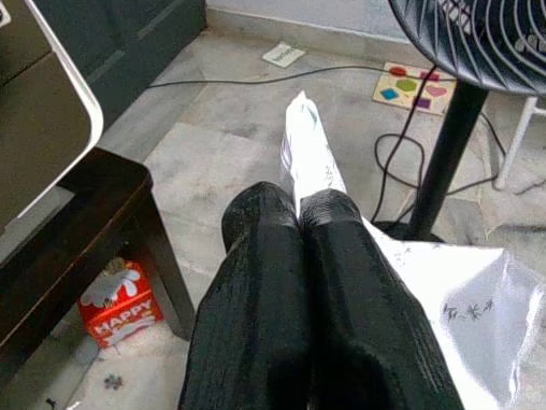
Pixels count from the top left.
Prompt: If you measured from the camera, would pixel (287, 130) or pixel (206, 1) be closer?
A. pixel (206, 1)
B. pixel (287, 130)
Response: B

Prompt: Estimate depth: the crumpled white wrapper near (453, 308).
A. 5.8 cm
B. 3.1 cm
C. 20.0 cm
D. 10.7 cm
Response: D

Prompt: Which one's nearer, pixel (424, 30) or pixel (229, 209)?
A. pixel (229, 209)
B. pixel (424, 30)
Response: A

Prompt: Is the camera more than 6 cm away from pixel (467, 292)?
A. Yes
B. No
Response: A

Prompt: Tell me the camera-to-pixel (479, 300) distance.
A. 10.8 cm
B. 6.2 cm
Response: A

